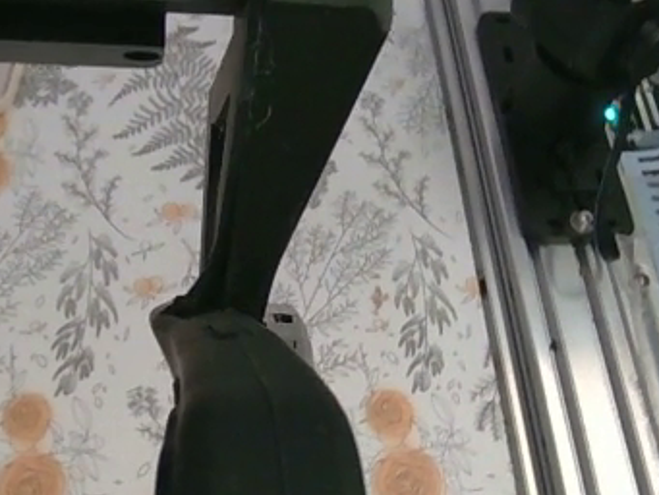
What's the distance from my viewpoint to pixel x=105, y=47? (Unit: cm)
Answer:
It's roughly 16.0 centimetres from the lens.
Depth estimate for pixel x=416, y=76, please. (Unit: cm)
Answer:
62.1 centimetres, roughly.
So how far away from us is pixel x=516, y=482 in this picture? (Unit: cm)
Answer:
Depth: 46.6 centimetres.
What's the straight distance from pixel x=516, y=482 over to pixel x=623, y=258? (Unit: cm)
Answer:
About 17.0 centimetres, straight-line.
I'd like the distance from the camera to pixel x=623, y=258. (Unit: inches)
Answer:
Depth: 21.7 inches.
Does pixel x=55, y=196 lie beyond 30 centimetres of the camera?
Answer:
Yes
